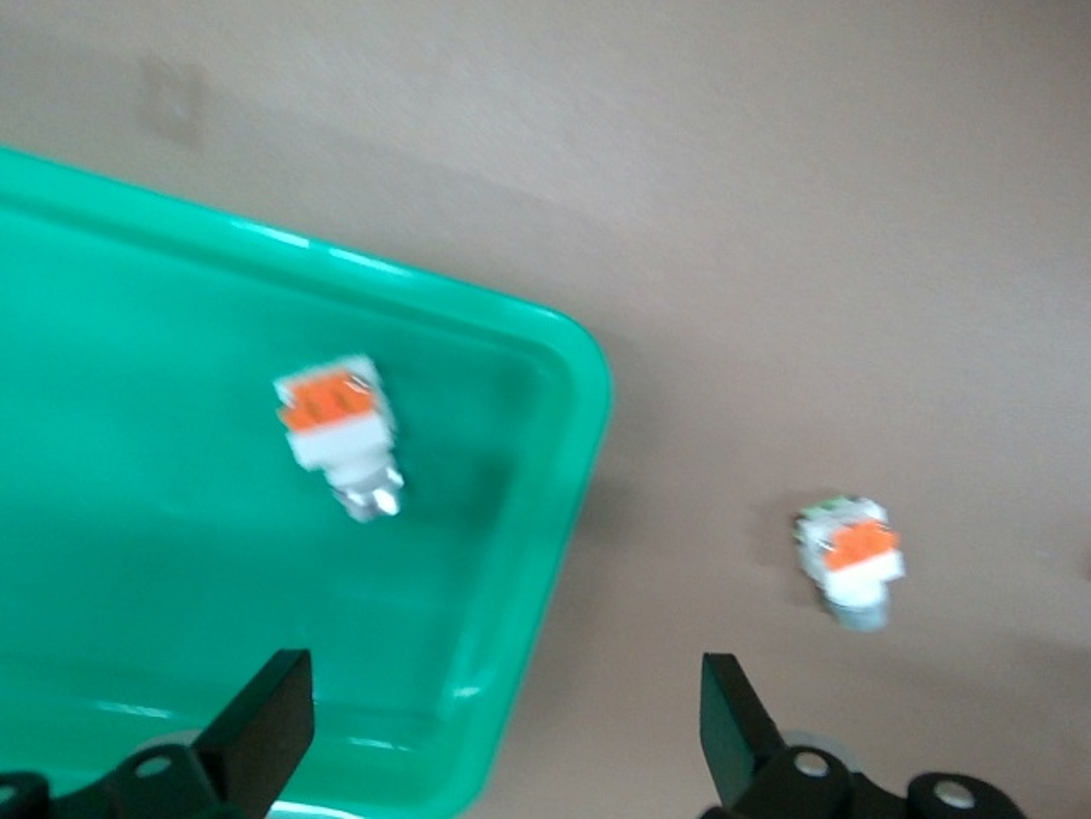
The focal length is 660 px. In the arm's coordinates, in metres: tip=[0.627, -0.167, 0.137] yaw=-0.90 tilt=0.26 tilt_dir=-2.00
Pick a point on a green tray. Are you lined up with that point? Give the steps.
Green tray: at (176, 553)
Spot straight below the gripper: (488, 456)
Offset right in the image ~ -0.141 m
Offset up in the image ~ -0.036 m
Image right, in the arm's axes = (cos(yaw), sin(yaw)) = (cos(-0.90), sin(-0.90)) = (0.622, -0.783)
Image up, in the arm's axes = (-sin(yaw), cos(yaw)) = (0.783, 0.622)
Move = offset right * image right + offset up * image up = -0.141 * (0.622, -0.783) + (-0.036) * (0.783, 0.622) = (-0.116, 0.088) m
Goal = tip + move = (0.627, -0.167) + (-0.116, 0.088) = (0.511, -0.079) m
Distance to move = sqrt((-0.116)**2 + 0.088**2) = 0.146 m
Lined up (within 0.02 m)? 0.146 >= 0.02, so no
